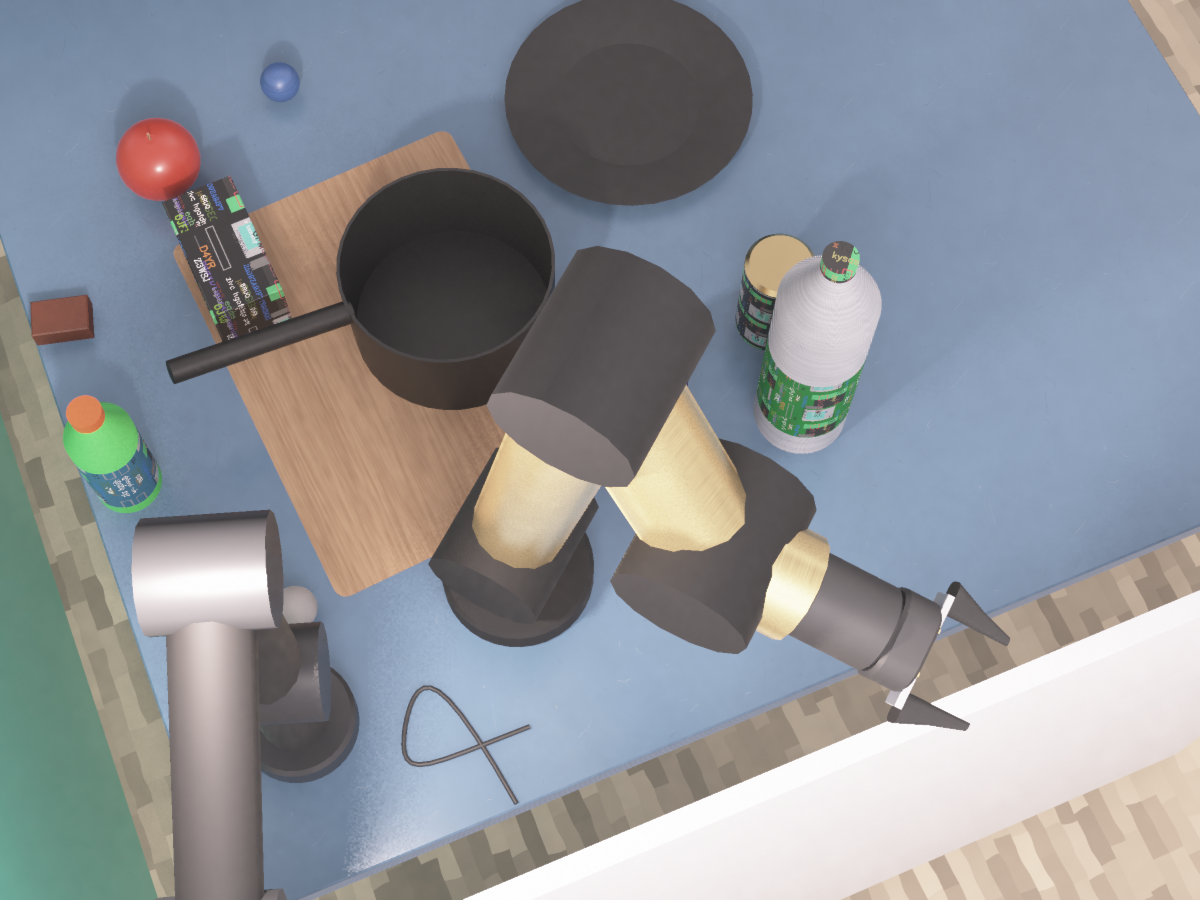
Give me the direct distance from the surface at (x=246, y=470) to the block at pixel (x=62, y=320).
0.23 m
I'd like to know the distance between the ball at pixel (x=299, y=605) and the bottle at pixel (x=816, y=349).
0.51 m
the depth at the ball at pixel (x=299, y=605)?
1.65 m
